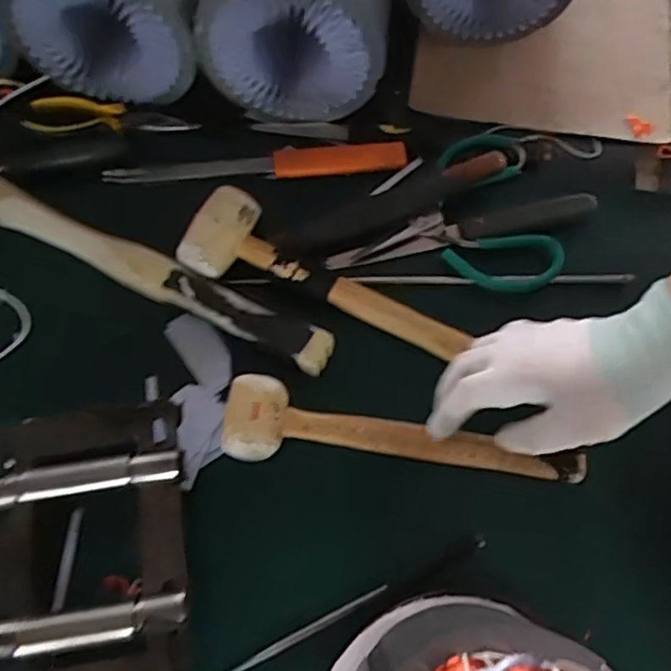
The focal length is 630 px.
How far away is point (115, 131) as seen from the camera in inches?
22.56

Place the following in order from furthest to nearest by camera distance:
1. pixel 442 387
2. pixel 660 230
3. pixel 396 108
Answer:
1. pixel 396 108
2. pixel 660 230
3. pixel 442 387

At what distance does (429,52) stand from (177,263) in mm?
331

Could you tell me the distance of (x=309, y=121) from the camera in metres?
0.599

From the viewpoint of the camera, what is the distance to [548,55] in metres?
0.622

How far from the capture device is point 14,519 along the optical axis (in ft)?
1.513

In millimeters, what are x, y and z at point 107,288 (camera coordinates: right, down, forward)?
(-193, -40, 530)

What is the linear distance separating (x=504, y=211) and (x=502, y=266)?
0.052 m

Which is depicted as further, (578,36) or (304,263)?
(578,36)

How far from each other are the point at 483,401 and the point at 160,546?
0.798ft

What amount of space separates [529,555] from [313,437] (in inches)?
8.97

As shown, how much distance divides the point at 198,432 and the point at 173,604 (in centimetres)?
12.9

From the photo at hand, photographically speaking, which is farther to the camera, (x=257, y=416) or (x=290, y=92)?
(x=290, y=92)

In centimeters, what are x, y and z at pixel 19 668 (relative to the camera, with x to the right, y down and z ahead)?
(-20.3, 21.4, 40.4)

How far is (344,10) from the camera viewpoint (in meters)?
0.482

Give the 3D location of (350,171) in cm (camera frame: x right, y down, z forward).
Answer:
(1.3, -14.9, 57.0)

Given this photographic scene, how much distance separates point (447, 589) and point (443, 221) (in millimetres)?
295

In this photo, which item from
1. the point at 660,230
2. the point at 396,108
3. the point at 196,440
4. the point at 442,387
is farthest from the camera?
the point at 396,108

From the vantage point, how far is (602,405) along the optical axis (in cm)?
36.9

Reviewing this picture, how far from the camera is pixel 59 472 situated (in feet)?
1.414

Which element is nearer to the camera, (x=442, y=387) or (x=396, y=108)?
(x=442, y=387)

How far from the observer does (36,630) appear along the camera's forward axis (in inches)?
15.61

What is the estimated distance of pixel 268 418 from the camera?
0.452 metres
